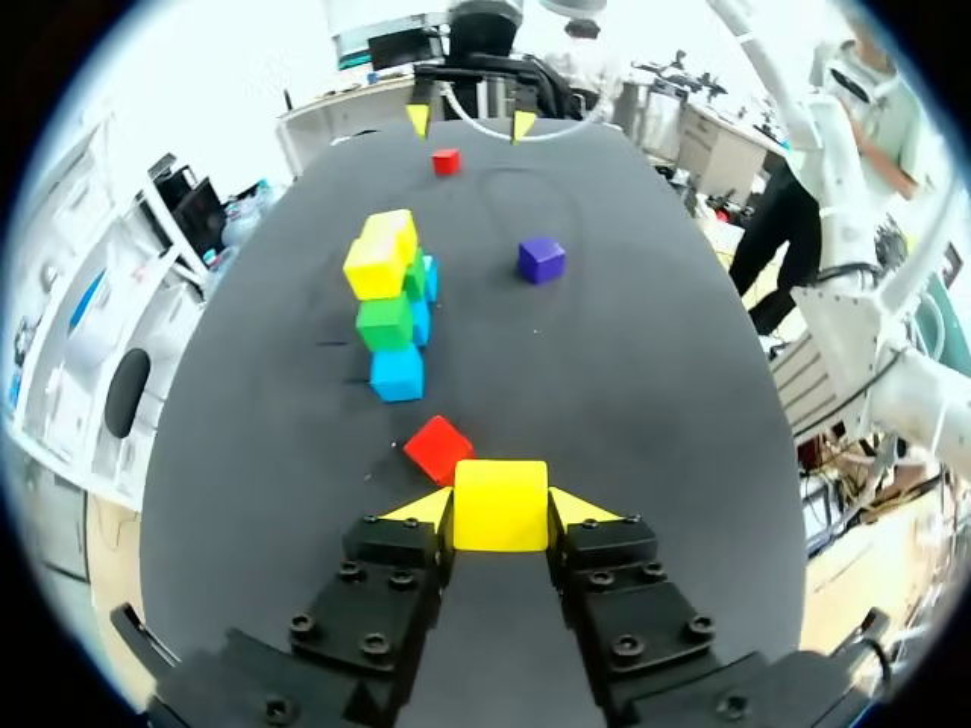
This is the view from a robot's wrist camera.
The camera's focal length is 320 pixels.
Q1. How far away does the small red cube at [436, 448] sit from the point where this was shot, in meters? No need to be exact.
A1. approximately 0.18 m

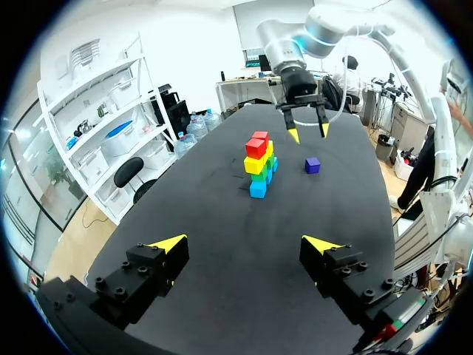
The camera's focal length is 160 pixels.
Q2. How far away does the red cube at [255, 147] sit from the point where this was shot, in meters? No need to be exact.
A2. approximately 0.30 m

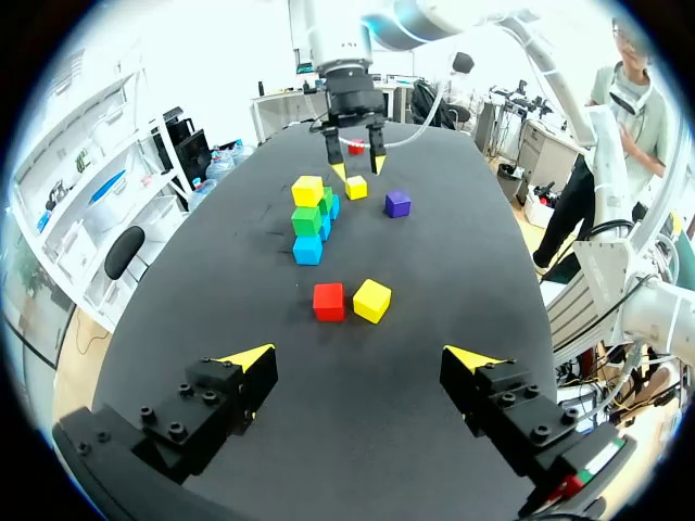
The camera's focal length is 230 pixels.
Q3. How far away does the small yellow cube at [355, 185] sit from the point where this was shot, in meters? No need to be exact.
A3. approximately 0.38 m

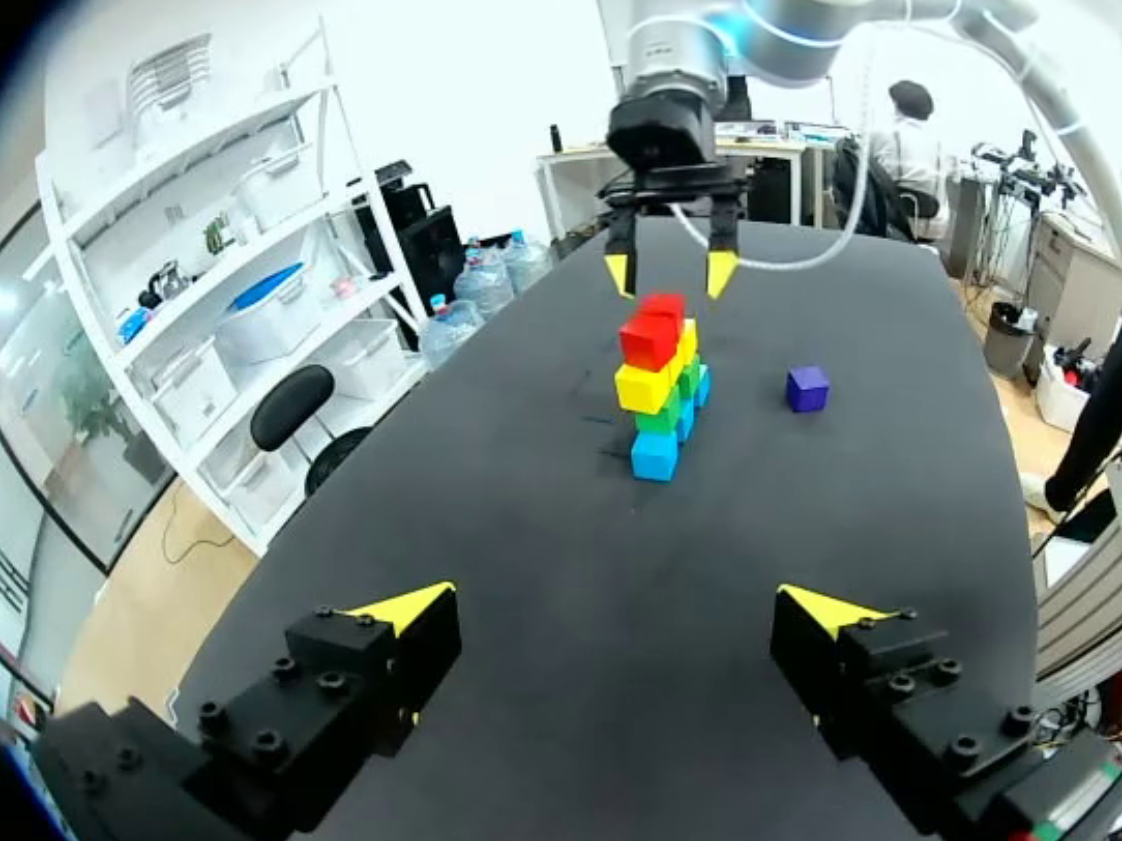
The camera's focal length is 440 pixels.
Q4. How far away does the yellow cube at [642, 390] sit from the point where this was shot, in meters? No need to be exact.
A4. approximately 0.31 m

